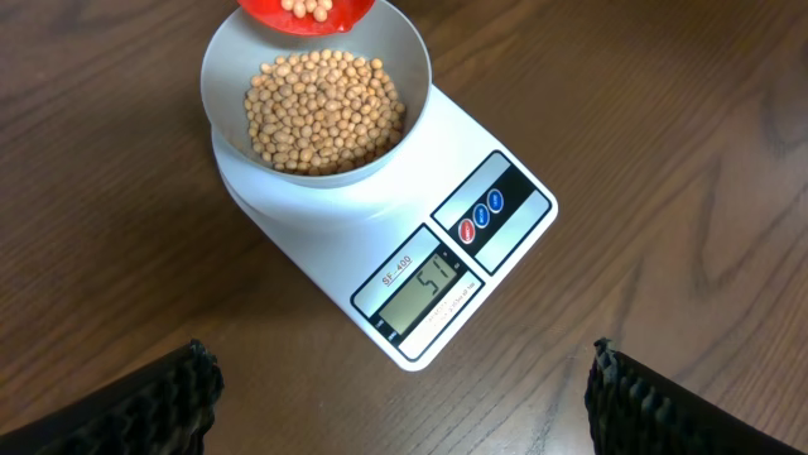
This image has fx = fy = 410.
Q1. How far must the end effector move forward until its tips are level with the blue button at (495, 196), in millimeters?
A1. 184 mm

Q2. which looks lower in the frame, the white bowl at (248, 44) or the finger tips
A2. the finger tips

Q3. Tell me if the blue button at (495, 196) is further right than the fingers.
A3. yes

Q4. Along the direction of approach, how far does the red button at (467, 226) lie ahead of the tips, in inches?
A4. 6.6 in

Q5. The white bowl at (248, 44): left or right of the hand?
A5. left

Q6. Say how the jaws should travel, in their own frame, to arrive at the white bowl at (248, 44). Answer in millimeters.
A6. 91 mm to the left; 63 mm up; 184 mm forward

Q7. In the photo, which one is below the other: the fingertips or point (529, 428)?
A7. point (529, 428)

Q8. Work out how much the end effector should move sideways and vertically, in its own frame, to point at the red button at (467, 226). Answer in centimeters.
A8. 3.9 cm to the right; 4.5 cm down

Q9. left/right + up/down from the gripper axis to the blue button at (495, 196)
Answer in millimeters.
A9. 58 mm to the right; 30 mm down

